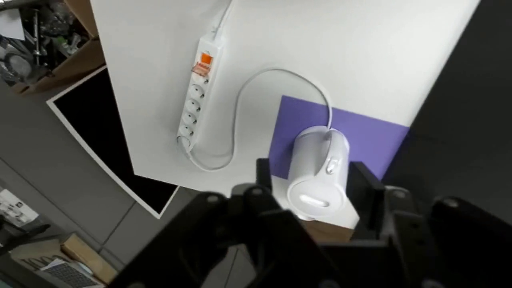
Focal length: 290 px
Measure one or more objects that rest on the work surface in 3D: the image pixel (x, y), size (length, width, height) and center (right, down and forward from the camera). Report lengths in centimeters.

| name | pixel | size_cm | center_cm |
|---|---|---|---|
| white power strip | [209, 53] | [33.3, 5.9, 3.8] | [-14.1, -11.3, 72.6] |

